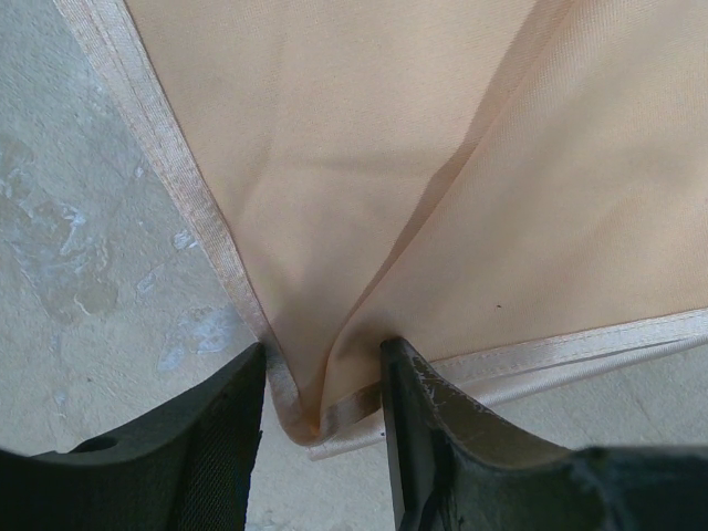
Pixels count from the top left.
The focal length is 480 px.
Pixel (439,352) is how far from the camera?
14.7cm
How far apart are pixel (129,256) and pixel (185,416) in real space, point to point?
6.9cm
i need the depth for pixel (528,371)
15.0cm
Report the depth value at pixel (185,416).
8.7cm
